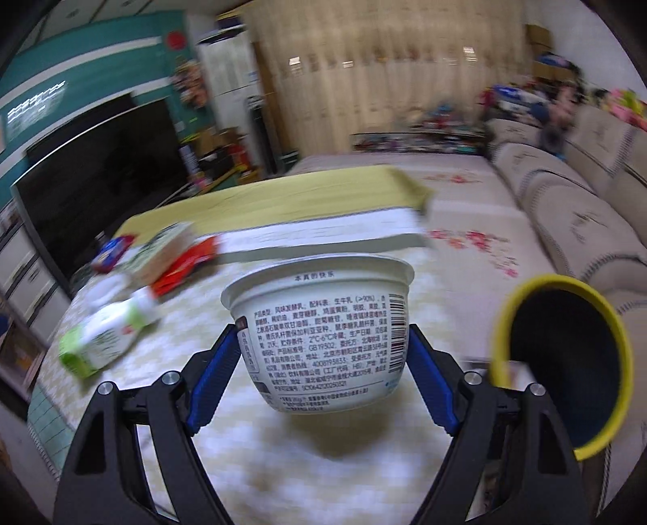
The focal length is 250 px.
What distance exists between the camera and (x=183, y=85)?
169.7 centimetres

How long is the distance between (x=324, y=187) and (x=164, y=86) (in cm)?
255.5

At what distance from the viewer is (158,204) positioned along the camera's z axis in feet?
5.660

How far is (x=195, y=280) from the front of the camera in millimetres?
284

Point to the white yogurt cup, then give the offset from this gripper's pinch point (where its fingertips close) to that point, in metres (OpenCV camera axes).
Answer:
(321, 334), offset (-0.001, -0.014, -0.052)

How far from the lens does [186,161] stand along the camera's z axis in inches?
71.31

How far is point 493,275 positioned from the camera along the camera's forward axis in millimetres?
832

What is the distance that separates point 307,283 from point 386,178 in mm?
325

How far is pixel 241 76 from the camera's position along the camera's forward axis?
1955 millimetres

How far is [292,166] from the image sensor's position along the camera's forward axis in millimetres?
2620

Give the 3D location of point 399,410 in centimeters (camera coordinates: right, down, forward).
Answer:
(5.1, 9.4, 13.5)

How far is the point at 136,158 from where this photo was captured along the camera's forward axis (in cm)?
142.5

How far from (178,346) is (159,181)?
2.077 meters

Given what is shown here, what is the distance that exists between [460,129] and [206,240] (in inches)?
100.42

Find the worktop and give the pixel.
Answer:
(283, 465)

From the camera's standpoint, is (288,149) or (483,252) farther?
(288,149)

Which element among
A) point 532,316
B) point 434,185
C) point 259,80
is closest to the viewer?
point 532,316

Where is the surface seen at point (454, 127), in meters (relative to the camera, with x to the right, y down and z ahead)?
(1.330, -1.387, 1.941)

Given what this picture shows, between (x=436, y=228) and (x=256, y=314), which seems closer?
(x=256, y=314)
